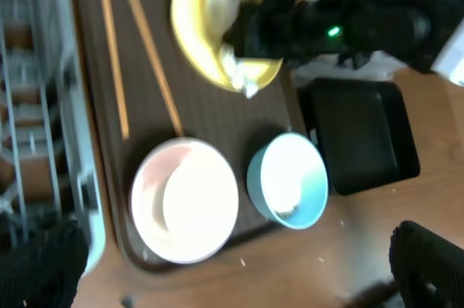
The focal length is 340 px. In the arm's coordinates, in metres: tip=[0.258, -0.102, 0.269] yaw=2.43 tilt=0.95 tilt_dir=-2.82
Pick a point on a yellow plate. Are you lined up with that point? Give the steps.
Yellow plate: at (200, 48)
Where the gripper would land if it went straight down: (55, 234)
Gap right in the image ≈ 0.138 m
Gap up in the image ≈ 0.238 m
Image right, in the arm's axes = (cos(yaw), sin(yaw)) = (cos(2.43), sin(2.43)) = (-0.757, 0.653)
Image up, in the arm's axes = (-sin(yaw), cos(yaw)) = (-0.653, -0.757)
Move = gap right × image right + gap up × image up = 0.138 × (-0.757, 0.653) + 0.238 × (-0.653, -0.757) = (-0.260, -0.090) m
New position = tip + move = (0.258, -0.102) + (-0.260, -0.090) = (-0.002, -0.192) m
Distance to move = √((-0.260)² + (-0.090)²) = 0.275 m
Lined up (within 0.02 m)? 0.275 ≥ 0.02, so no
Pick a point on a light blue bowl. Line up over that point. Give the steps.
Light blue bowl: at (288, 158)
Where the gripper would land if it went straight down: (55, 234)
Gap right in the image ≈ 0.282 m
Gap up in the image ≈ 0.105 m
Image right, in the arm's axes = (cos(yaw), sin(yaw)) = (cos(2.43), sin(2.43)) = (-0.757, 0.653)
Image up, in the arm's axes = (-sin(yaw), cos(yaw)) = (-0.653, -0.757)
Move = gap right × image right + gap up × image up = 0.282 × (-0.757, 0.653) + 0.105 × (-0.653, -0.757) = (-0.282, 0.105) m
New position = tip + move = (0.258, -0.102) + (-0.282, 0.105) = (-0.024, 0.003) m
Distance to move = √((-0.282)² + 0.105²) = 0.301 m
Lined up before the move (within 0.02 m)? 0.301 ≥ 0.02, so no
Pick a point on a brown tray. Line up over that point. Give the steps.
Brown tray: at (237, 122)
Where the gripper would land if it went straight down: (55, 234)
Gap right in the image ≈ 0.204 m
Gap up in the image ≈ 0.148 m
Image right, in the arm's axes = (cos(yaw), sin(yaw)) = (cos(2.43), sin(2.43)) = (-0.757, 0.653)
Image up, in the arm's axes = (-sin(yaw), cos(yaw)) = (-0.653, -0.757)
Move = gap right × image right + gap up × image up = 0.204 × (-0.757, 0.653) + 0.148 × (-0.653, -0.757) = (-0.251, 0.021) m
New position = tip + move = (0.258, -0.102) + (-0.251, 0.021) = (0.007, -0.081) m
Distance to move = √((-0.251)² + 0.021²) = 0.252 m
Lined up before the move (within 0.02 m)? 0.252 ≥ 0.02, so no
